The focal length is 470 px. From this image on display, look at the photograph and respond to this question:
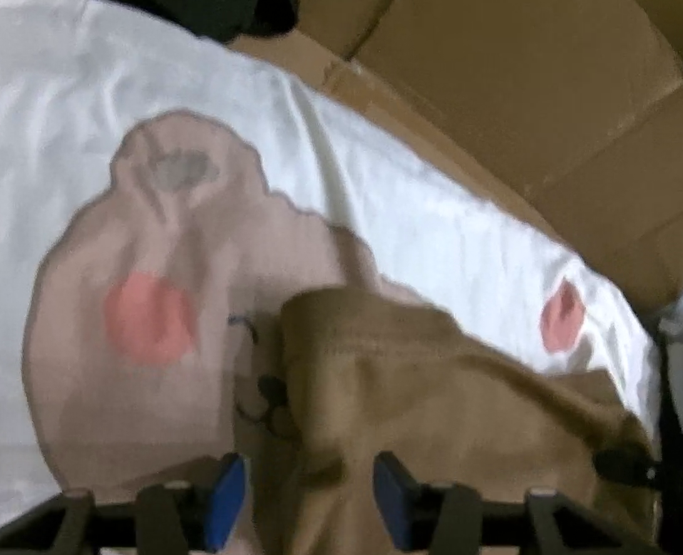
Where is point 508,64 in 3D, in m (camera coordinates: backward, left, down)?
(-0.351, -0.142, -0.187)

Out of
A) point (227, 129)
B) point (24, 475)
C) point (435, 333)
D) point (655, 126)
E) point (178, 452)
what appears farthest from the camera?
point (655, 126)

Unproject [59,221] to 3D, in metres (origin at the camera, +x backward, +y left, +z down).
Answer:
(-0.158, 0.110, -0.026)

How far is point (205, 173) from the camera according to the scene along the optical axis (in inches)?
8.25

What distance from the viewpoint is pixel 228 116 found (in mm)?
233

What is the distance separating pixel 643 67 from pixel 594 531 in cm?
38.9

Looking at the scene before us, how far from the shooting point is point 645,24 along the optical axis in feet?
0.909

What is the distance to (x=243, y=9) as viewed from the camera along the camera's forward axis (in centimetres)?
28.4

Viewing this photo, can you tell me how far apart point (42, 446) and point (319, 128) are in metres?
0.218

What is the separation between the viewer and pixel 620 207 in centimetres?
40.6

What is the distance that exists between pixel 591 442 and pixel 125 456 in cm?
25.6

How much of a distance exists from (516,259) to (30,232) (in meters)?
0.318

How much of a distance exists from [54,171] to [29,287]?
0.179 ft

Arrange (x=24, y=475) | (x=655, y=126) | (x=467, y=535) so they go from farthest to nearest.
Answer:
(x=655, y=126), (x=24, y=475), (x=467, y=535)

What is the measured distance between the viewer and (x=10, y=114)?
16.3 cm

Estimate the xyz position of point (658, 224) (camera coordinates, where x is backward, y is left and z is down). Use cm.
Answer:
(-39.9, -32.7, -6.9)

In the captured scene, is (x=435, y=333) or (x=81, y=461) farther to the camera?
(x=435, y=333)

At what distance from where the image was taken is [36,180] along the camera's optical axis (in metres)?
0.159

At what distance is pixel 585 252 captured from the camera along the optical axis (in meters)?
0.459

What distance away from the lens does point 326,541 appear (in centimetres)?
14.4

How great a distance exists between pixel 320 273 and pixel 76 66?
0.169 meters

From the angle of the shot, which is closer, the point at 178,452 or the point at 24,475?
the point at 24,475

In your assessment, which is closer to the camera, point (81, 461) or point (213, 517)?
point (213, 517)
